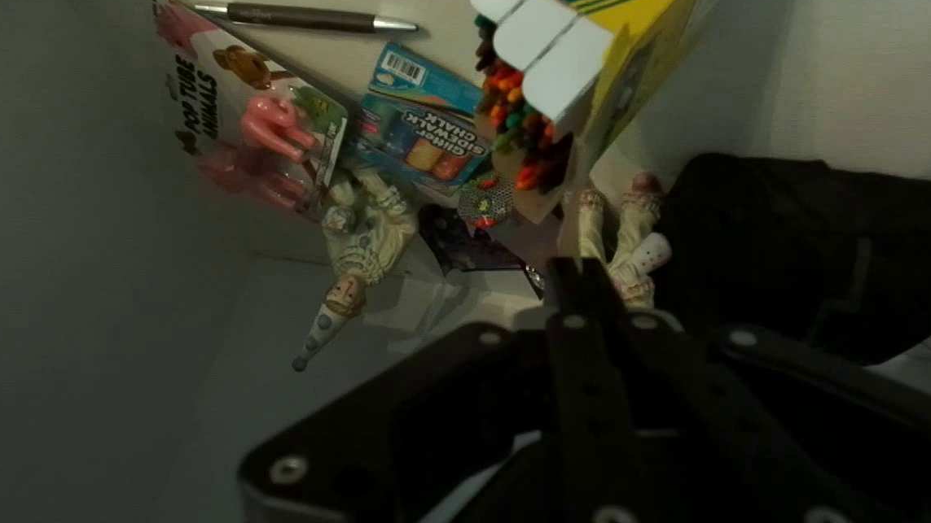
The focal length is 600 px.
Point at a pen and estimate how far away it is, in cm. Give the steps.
Position in the image: (348, 21)
Edges: (194, 8), (418, 27)
Size in the image = √((418 − 194)² + (27 − 8)²) = 225 px
Physical size ≈ 13.9 cm
Distance from the camera = focal length × physical size ÷ size in the image = 600 × 13.9 ÷ 225 = 37.1 cm
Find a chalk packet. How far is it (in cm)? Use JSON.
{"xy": [416, 139], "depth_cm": 39.2}
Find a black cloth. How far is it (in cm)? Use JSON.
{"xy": [826, 253], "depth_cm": 35.9}
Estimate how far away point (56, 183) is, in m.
0.399
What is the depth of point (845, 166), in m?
0.378
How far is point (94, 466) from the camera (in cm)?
49.7
